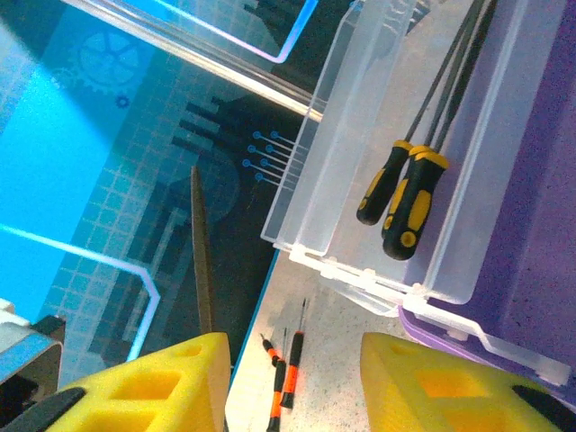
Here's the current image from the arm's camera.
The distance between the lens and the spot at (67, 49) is 73.3 cm.
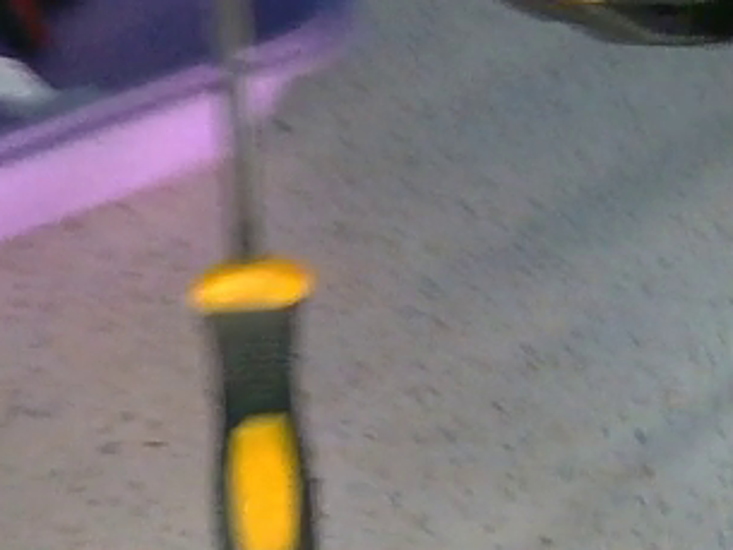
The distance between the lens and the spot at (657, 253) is 32.0 cm.
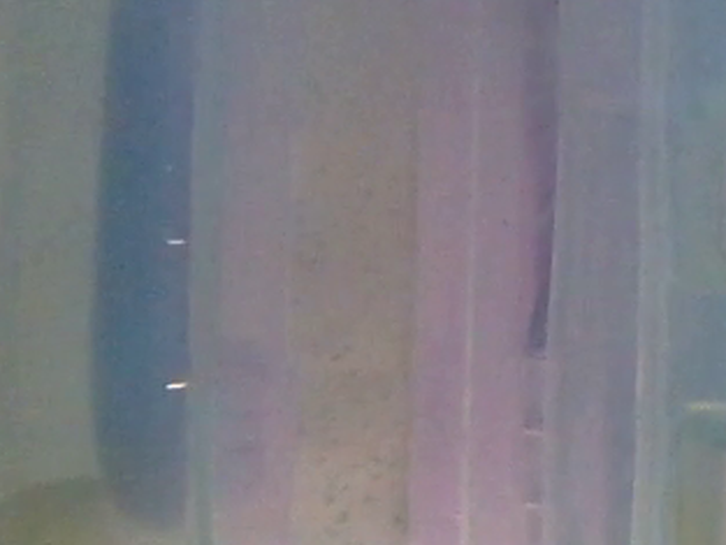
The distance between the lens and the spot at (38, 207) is 20.1 cm.
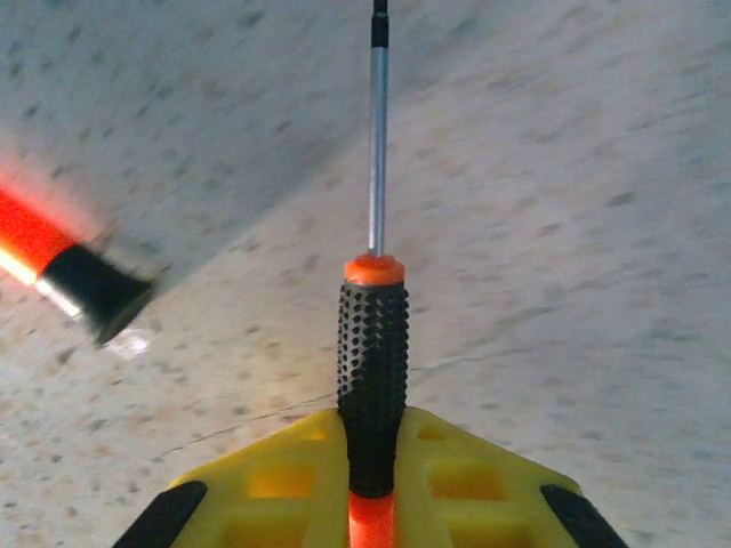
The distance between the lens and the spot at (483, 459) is 7.0 cm.
